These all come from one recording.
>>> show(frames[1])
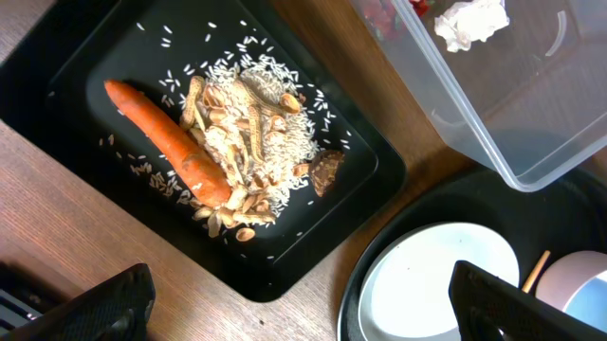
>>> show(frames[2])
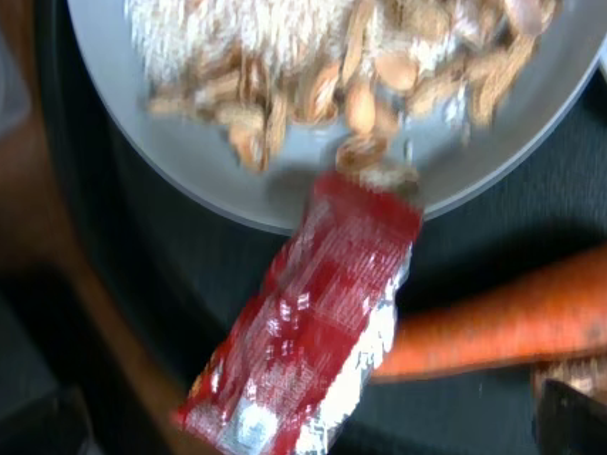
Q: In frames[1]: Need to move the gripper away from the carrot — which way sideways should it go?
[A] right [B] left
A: [A]
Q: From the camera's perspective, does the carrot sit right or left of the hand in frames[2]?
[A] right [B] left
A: [A]
